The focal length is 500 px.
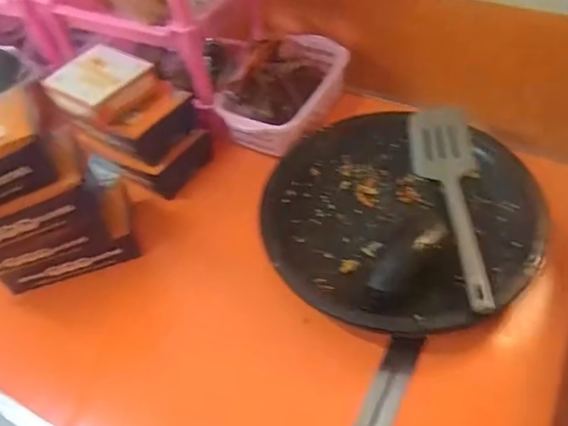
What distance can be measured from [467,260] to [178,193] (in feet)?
1.380

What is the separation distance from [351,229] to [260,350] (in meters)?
0.210

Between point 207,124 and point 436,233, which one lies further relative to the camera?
point 207,124

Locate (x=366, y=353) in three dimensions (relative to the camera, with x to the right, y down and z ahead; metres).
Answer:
(0.107, 0.182, 0.648)

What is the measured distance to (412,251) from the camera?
0.546m

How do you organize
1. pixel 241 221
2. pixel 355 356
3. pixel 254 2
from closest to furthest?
pixel 355 356
pixel 241 221
pixel 254 2

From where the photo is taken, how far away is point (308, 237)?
645 mm

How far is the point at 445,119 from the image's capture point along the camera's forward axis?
69.7cm

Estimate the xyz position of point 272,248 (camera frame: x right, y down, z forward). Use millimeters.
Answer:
(-14, 44, 628)

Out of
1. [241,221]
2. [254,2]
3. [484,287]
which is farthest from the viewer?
[254,2]

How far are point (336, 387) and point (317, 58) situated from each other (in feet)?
1.710

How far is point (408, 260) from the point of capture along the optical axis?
546 mm

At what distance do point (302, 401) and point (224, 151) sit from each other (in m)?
0.372

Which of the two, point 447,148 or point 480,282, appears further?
point 447,148

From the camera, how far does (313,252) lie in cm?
62.9

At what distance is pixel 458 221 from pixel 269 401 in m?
0.338

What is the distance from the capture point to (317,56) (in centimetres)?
84.0

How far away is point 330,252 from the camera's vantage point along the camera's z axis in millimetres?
630

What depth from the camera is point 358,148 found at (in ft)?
2.420

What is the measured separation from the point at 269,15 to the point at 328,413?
0.629 meters

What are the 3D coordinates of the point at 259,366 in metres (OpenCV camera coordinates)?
(-0.034, 0.209, 0.683)

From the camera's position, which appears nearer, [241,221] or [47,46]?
[241,221]

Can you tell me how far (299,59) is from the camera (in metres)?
0.848
